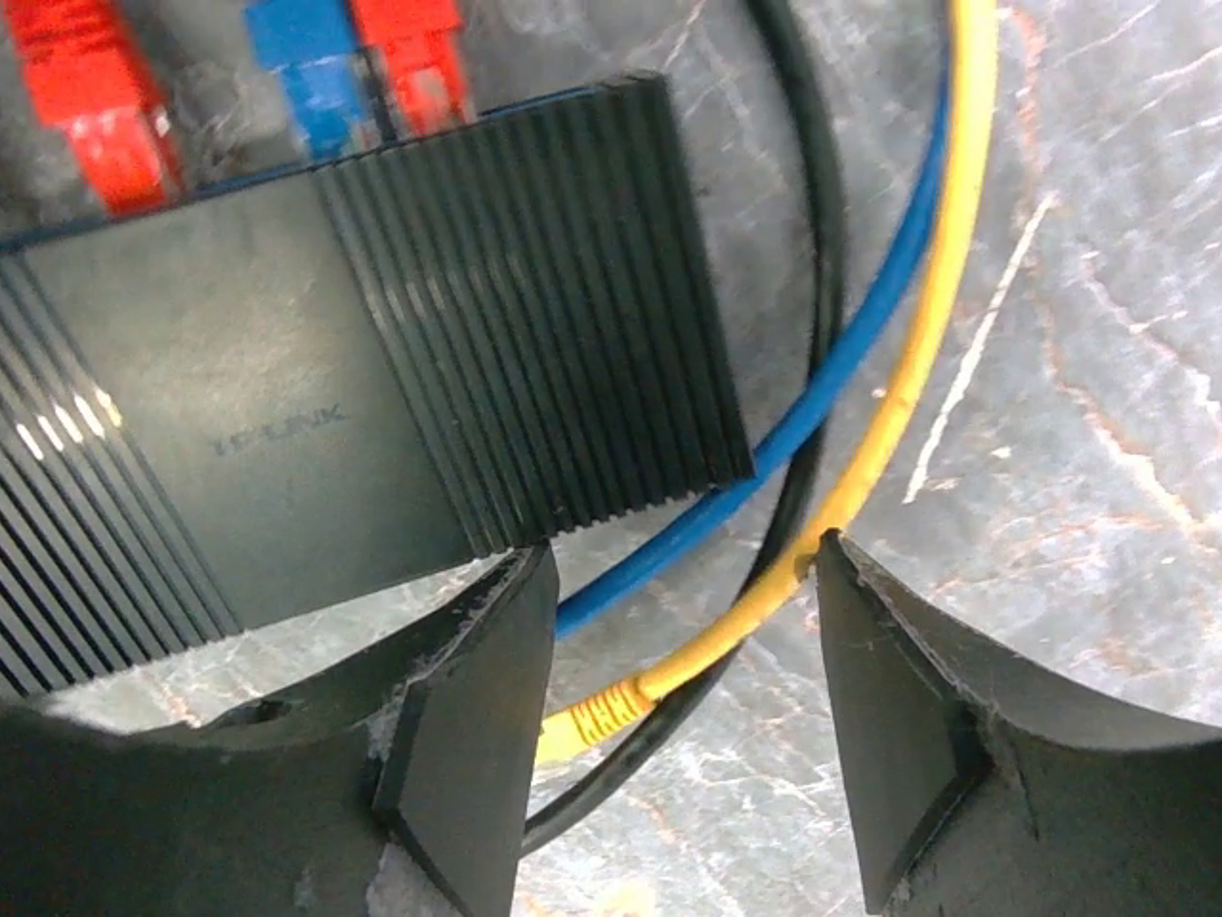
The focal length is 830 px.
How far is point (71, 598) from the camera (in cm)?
12.4
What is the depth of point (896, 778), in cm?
9.7
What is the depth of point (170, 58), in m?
0.12
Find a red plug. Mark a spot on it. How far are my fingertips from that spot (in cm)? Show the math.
Where the fingertips would meet: pixel (686, 554), depth ≈ 15.0 cm
Red plug: pixel (88, 81), depth ≈ 10.7 cm
Forward = object depth - fingertip depth = 10.7 - 15.0 = -4.3 cm
Right of the fingertips ≈ -7.8 cm
Down from the fingertips ≈ -6.7 cm
Straight-line distance = √(forward² + right² + down²) = √((-4.3)² + (-7.8)² + (-6.7)²) = 11.1 cm
